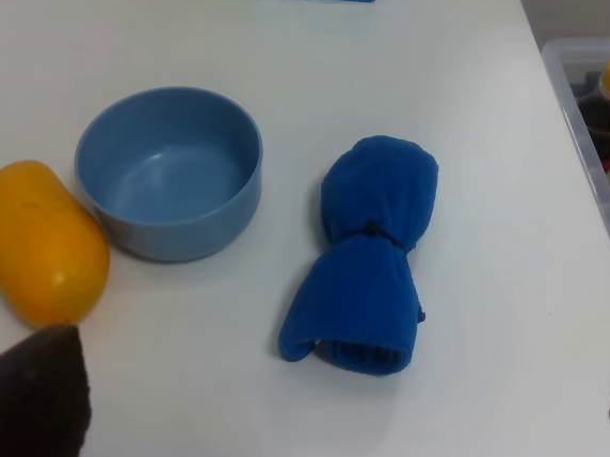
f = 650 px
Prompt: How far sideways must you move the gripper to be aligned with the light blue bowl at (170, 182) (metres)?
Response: 0.114 metres to the left

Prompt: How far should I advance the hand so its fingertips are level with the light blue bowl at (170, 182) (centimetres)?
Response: Around 33.3 centimetres

